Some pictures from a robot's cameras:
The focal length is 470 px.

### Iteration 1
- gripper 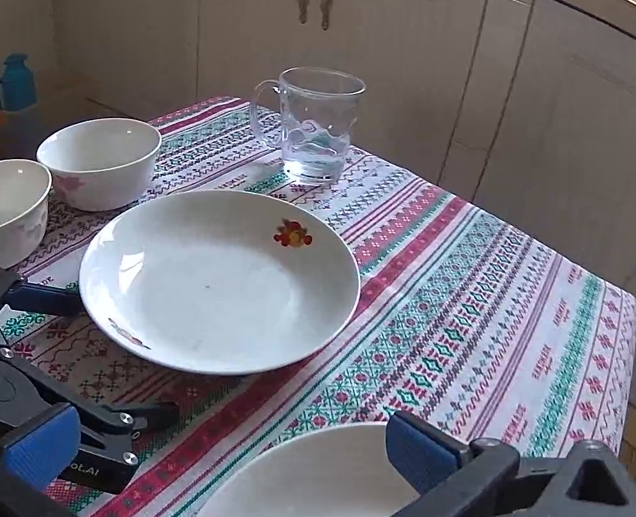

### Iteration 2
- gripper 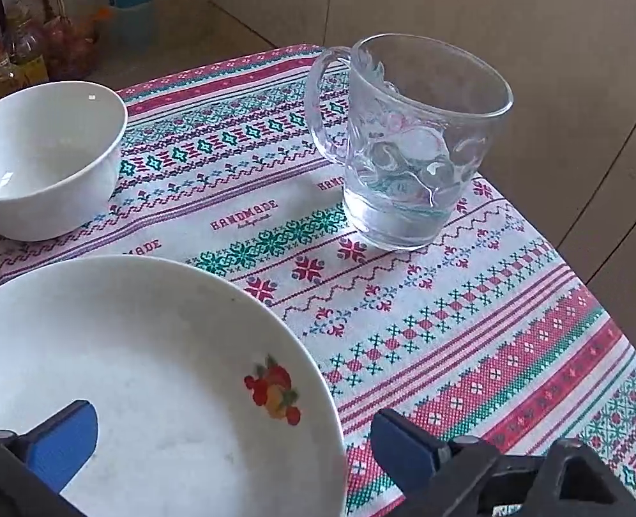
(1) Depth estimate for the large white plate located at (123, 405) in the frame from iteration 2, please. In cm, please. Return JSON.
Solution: {"answer_cm": 17.2}
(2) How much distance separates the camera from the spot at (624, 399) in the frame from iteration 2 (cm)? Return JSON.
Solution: {"answer_cm": 22.3}
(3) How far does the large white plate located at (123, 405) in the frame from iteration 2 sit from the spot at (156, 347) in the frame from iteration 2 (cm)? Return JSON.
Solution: {"answer_cm": 2.8}
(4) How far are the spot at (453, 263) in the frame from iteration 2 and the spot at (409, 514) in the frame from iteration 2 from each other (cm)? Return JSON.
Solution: {"answer_cm": 21.4}
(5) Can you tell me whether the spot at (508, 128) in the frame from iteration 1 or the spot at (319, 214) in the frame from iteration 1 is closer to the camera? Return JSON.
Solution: {"answer": "spot at (319, 214) in the frame from iteration 1"}
